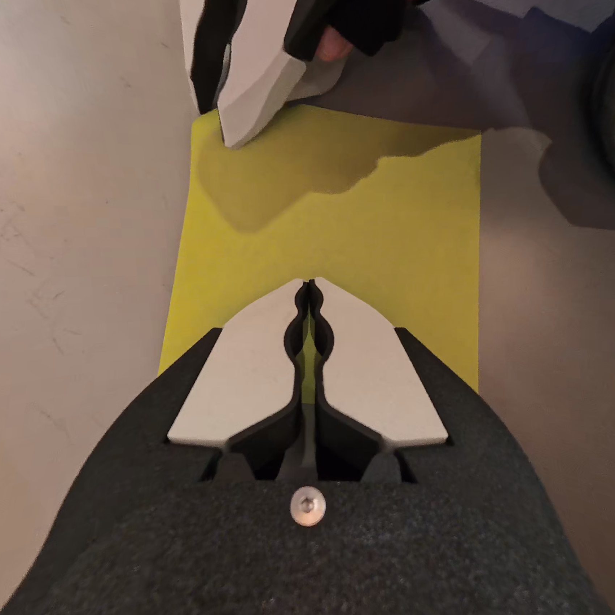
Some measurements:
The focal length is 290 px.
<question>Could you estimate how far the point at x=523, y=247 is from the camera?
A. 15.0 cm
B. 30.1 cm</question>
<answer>A. 15.0 cm</answer>
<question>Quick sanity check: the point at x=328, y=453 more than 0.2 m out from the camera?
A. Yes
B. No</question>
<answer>B. No</answer>
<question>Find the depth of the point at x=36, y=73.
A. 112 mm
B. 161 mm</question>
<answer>B. 161 mm</answer>
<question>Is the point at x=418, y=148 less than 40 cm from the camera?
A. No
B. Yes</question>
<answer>B. Yes</answer>
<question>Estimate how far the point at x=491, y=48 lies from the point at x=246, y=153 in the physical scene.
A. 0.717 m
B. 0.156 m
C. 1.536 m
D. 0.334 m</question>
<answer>B. 0.156 m</answer>
